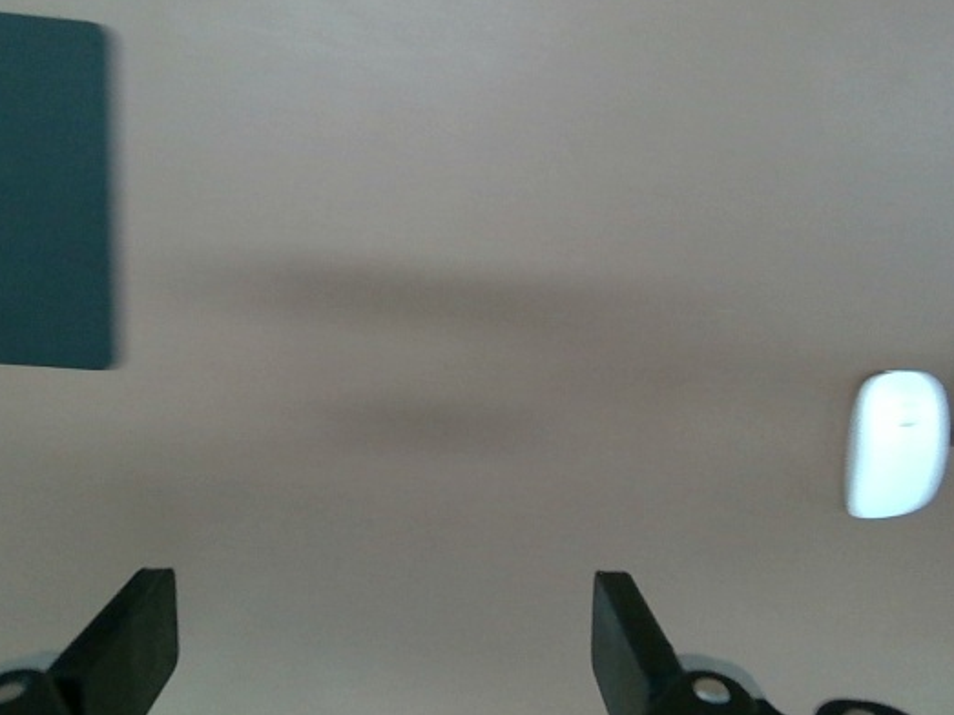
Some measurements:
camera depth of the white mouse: 0.49 m.
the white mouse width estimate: 0.07 m.
